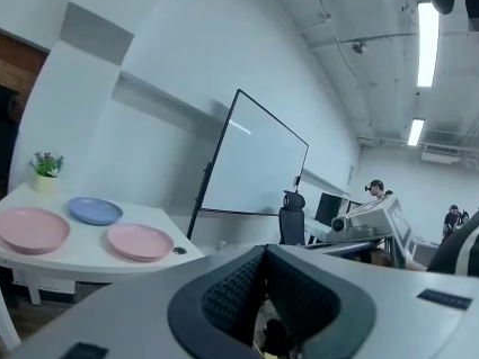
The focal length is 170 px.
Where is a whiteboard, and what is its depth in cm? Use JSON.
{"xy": [260, 155], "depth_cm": 146.7}
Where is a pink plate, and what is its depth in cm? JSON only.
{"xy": [140, 243], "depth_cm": 53.0}
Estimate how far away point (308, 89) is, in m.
2.240
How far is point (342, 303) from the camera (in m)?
0.046
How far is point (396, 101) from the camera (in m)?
2.849
